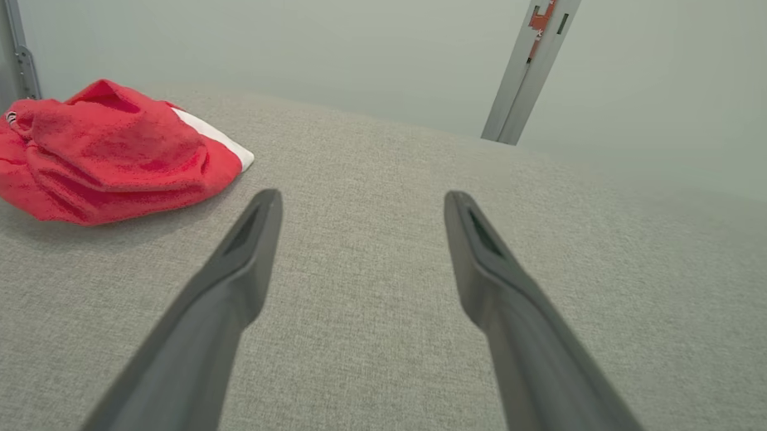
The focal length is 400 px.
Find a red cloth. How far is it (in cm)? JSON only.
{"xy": [94, 158], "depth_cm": 22.3}
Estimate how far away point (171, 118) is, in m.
0.262
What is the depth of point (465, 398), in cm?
20.8
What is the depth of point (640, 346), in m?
0.249
